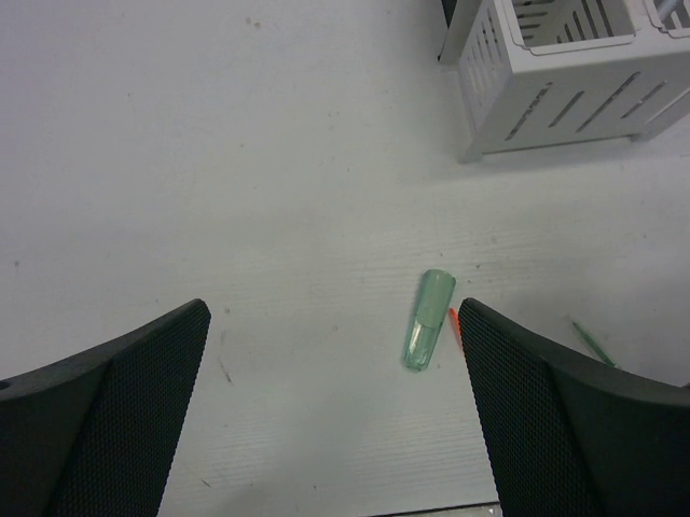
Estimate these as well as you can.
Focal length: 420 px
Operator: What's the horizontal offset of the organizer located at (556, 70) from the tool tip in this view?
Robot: 141 millimeters right.
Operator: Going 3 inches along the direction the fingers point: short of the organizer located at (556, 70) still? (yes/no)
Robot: Yes.
